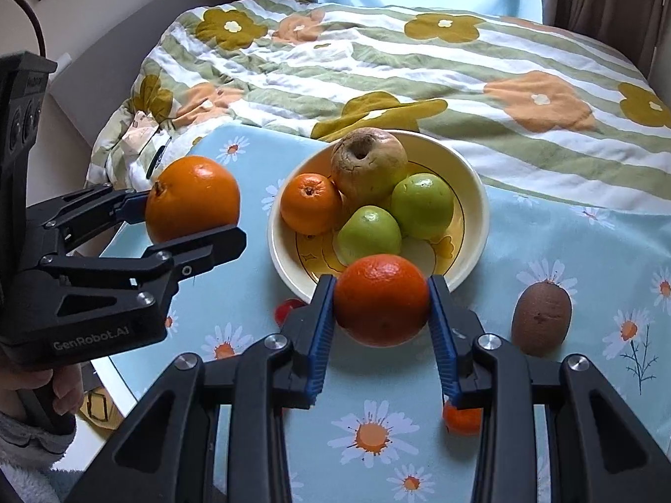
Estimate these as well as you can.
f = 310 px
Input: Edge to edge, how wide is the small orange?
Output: roughly 33 millimeters
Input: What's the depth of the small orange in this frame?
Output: Estimated at 98 millimeters.
